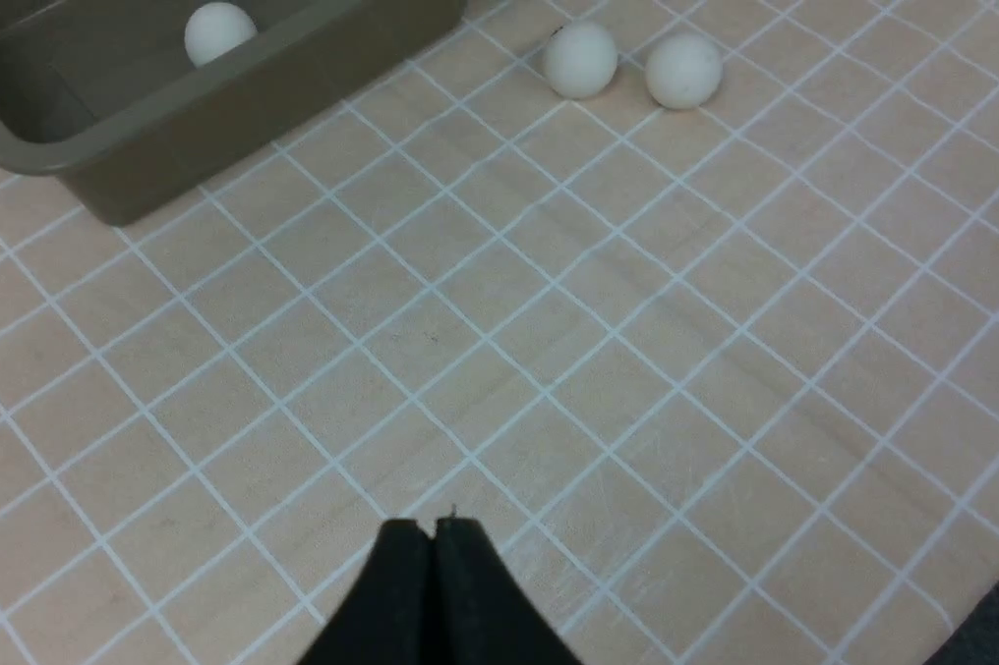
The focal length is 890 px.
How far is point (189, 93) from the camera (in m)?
0.378
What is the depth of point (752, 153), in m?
0.481
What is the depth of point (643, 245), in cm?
45.2
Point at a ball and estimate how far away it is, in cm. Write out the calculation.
Position in the image: (580, 52)
Edge pixels: (545, 77), (614, 43)
Size in the image = √((614 - 545)² + (77 - 43)²) = 77 px
Physical size ≈ 3.9 cm
Distance = focal length × physical size / size in the image = 890 × 3.9 / 77 = 45.1 cm
